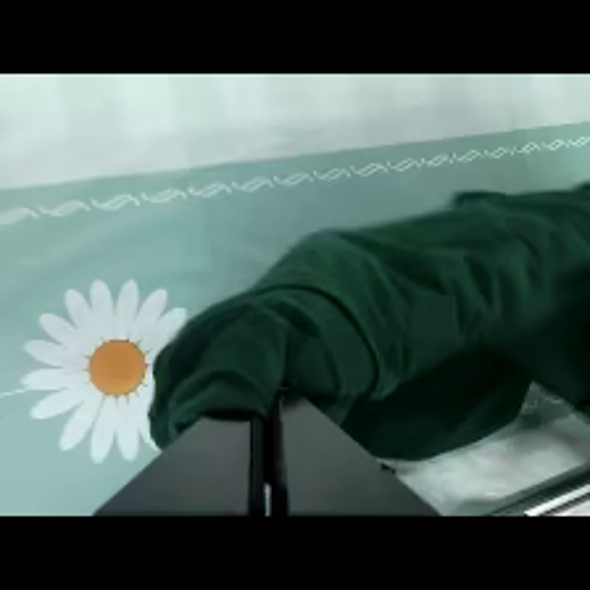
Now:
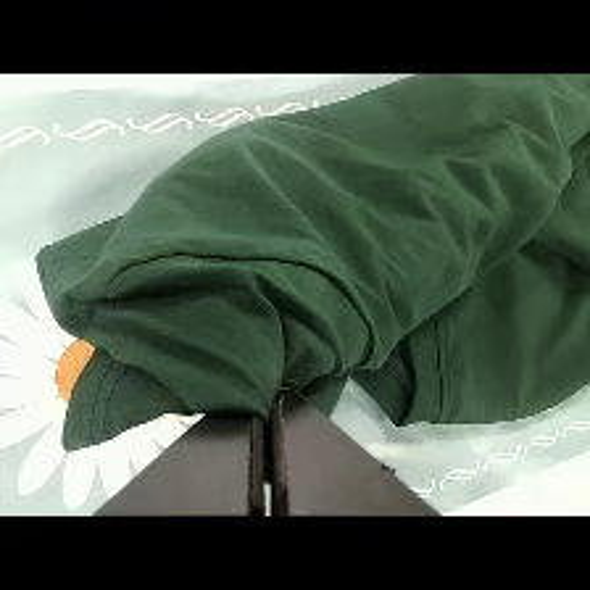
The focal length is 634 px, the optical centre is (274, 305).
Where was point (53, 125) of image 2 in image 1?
[98, 206]
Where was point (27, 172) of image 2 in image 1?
[81, 237]
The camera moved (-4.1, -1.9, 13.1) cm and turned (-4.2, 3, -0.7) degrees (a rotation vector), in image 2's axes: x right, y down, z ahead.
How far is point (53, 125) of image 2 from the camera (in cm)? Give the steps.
Match in image 1: (98, 206)
Lens distortion: small
With the camera's turn undone = (98, 206) rotated by (4.2, -3, 0.7) degrees = (60, 153)
Disparity in y = 153 − 125 = 28 px
Pixels from centre = 153 − 305 = -152 px
Depth = (focal length × move down − pixels from centre × move ahead) ÷ disparity = (634 × (-1.9) − (-152) × 13.1) ÷ 28 = (-1204.6 − (-1991.2)) ÷ 28 = 786.6 ÷ 28 = 28.1 cm
